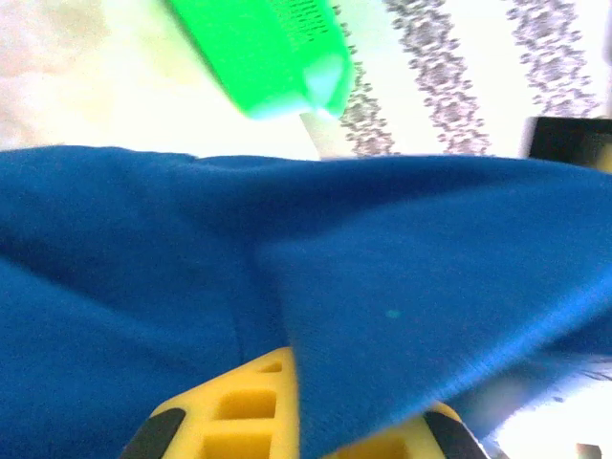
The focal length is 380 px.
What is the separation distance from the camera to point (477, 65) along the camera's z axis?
52.7 cm

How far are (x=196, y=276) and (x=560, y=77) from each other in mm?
576

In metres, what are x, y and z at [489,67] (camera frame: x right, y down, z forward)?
(0.266, -0.232, 0.524)

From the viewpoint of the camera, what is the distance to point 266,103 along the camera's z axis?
406 millimetres

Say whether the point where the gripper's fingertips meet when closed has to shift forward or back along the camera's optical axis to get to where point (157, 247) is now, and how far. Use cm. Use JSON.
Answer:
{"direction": "forward", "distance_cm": 6.5}

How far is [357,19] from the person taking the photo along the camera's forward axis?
0.548 meters

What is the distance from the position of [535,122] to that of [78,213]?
0.198m

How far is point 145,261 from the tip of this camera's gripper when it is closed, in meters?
0.095

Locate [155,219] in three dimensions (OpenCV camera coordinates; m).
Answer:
(-0.062, -0.006, 0.162)

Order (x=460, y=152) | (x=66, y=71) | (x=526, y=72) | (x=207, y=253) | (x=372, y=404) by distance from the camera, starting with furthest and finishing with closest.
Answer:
(x=460, y=152)
(x=526, y=72)
(x=66, y=71)
(x=207, y=253)
(x=372, y=404)

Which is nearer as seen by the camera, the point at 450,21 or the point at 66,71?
the point at 66,71

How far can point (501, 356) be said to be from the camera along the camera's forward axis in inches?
2.54

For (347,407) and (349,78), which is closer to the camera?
(347,407)

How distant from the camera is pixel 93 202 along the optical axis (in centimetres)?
16.7

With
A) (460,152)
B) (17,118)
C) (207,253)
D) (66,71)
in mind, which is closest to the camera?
(207,253)

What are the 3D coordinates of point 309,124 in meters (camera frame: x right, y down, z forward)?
(0.017, -0.184, 0.641)

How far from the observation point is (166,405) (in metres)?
0.065

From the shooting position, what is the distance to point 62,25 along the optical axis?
0.861 feet

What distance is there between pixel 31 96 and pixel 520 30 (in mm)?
561

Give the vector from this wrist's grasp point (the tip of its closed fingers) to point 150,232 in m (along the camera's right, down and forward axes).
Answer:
(-0.065, -0.034, 0.067)

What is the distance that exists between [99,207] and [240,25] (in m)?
0.260

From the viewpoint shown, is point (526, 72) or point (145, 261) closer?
point (145, 261)

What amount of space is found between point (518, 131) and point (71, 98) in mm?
565

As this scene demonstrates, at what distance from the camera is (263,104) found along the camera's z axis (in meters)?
0.409

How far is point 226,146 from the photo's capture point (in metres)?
0.389

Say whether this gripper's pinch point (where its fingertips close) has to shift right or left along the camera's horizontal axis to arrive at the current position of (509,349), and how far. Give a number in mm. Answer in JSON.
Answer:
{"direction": "right", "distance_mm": 36}

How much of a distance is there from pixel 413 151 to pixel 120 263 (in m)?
0.540
